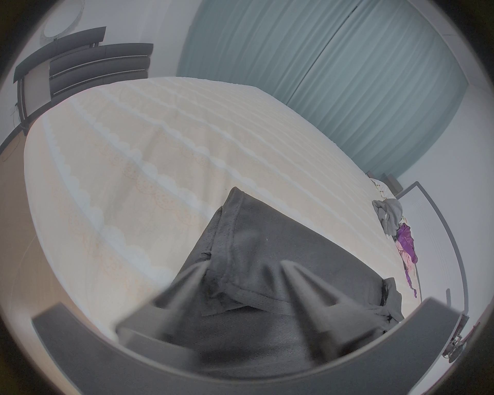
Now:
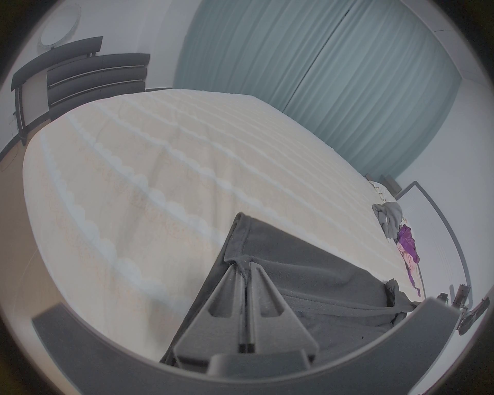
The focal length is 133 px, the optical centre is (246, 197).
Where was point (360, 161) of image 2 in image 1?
[362, 158]
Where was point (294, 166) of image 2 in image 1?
[293, 154]
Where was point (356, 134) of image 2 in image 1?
[359, 131]
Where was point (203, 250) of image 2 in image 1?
[190, 222]
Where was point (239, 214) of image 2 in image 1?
[233, 188]
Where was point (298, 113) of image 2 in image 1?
[301, 107]
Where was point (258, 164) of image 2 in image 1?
[256, 148]
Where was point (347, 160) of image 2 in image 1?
[349, 156]
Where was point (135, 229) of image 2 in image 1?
[124, 199]
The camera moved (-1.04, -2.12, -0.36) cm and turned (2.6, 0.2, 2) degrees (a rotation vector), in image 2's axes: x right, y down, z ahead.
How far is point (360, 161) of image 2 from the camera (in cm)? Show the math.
In image 1: (362, 158)
Lens distortion: too large to triangulate
Depth ~ 124.0 cm
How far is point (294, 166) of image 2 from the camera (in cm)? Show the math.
In image 1: (293, 154)
Lens distortion: small
Corrected for the turn = (293, 154) rotated by (-2.6, -0.2, -2) degrees = (290, 159)
Disparity in y = 159 - 166 = -7 px, too small to triangulate
Depth ~ 34.8 cm
